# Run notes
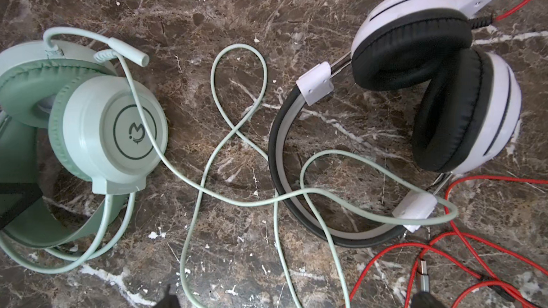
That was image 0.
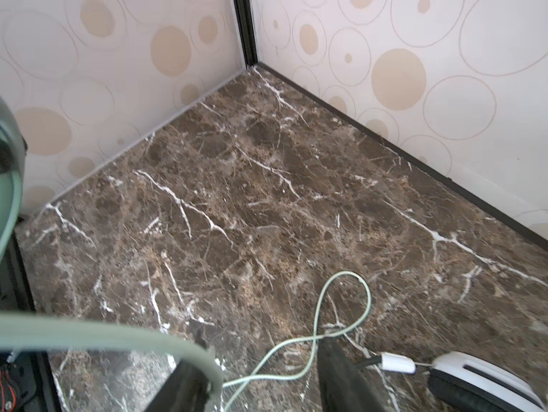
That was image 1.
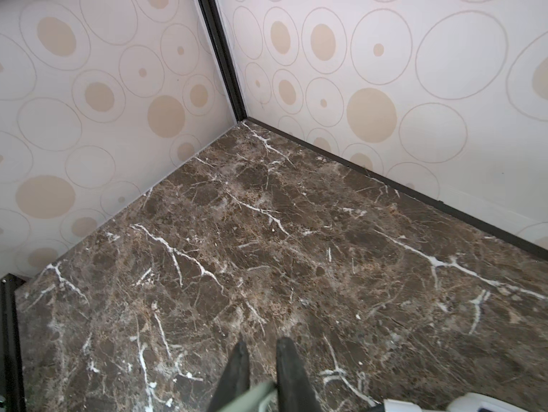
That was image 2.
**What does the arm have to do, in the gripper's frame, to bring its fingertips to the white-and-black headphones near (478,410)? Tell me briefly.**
Roughly 19.7 cm right, 16.1 cm down and 5.6 cm forward.

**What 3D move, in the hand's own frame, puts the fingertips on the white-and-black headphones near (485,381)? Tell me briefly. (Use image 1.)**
Looks like 22.5 cm right, 16.3 cm down and 8.1 cm forward.

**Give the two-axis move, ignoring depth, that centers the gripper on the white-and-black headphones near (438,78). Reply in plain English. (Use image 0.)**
13.0 cm right and 5.6 cm up to line up with the white-and-black headphones near (438,78).

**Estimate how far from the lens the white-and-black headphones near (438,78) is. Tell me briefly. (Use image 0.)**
Depth: 21.7 cm.

